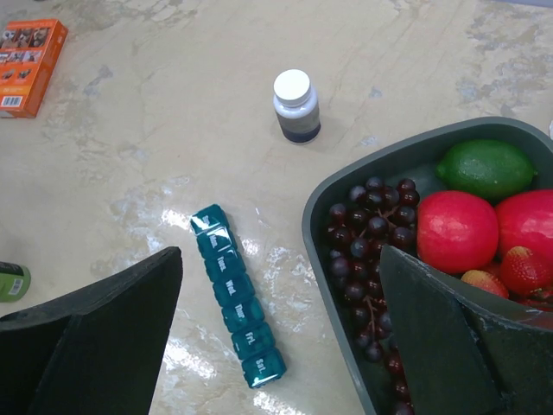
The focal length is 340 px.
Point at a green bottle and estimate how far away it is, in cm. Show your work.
Pixel: (14, 276)
Edge pixels: (15, 264), (15, 300)
Apparent size = 300 − 264 = 36 px
Real size ≈ 4.6 cm
Depth = focal length × real size / apparent size = 340 × 4.6 / 36 = 43.4 cm
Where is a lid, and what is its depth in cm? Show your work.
Pixel: (292, 84)
Edge pixels: (274, 87), (310, 87)
Apparent size = 310 − 274 = 36 px
Real size ≈ 3.9 cm
Depth = focal length × real size / apparent size = 340 × 3.9 / 36 = 36.8 cm
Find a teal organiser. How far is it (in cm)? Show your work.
Pixel: (263, 367)
Edge pixels: (201, 210), (268, 381)
Apparent size = √((268 − 201)² + (381 − 210)²) = 184 px
Real size ≈ 19.9 cm
Depth = focal length × real size / apparent size = 340 × 19.9 / 184 = 36.8 cm
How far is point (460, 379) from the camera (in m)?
0.082
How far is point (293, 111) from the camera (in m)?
0.370
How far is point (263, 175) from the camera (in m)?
0.427
